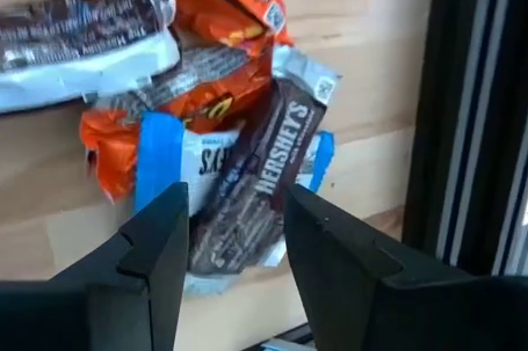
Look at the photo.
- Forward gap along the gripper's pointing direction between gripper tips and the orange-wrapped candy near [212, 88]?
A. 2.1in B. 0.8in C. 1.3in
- B.
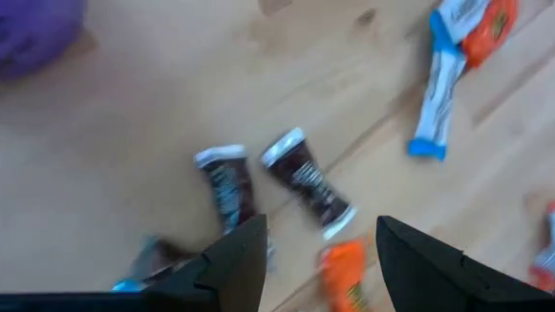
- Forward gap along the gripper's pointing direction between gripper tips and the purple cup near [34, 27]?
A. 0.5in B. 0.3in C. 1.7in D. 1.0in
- C.
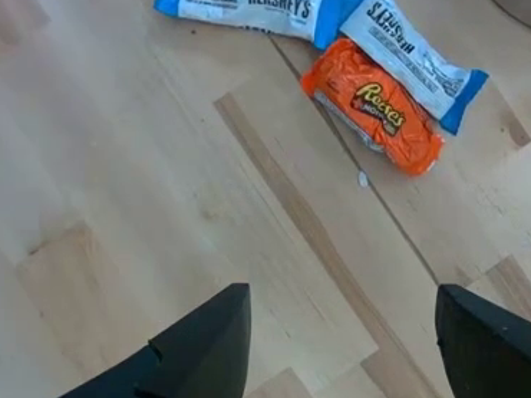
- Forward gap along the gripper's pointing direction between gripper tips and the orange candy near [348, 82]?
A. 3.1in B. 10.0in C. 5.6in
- C.
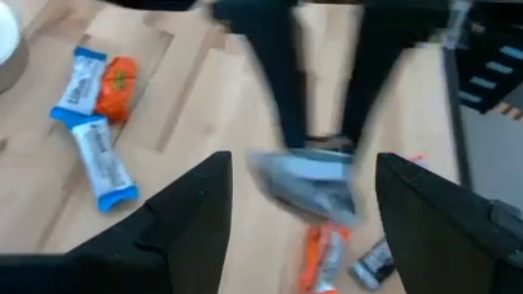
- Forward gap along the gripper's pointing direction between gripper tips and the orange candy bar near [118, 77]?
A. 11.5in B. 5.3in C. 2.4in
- A.
